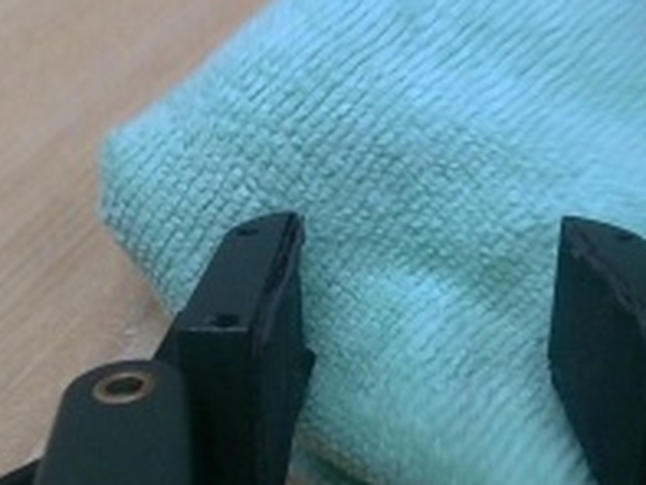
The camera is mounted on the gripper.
Query: i need the depth for the point at 296,106
(Unit: inches) Number only.
Result: 4.0
Query: Give me the depth of the cloth seen at 477,188. (Unit: inches) Number only.
Result: 3.9
Query: What's the depth of the point at 345,417 in this frame? (Unit: inches) Number only.
Result: 3.6
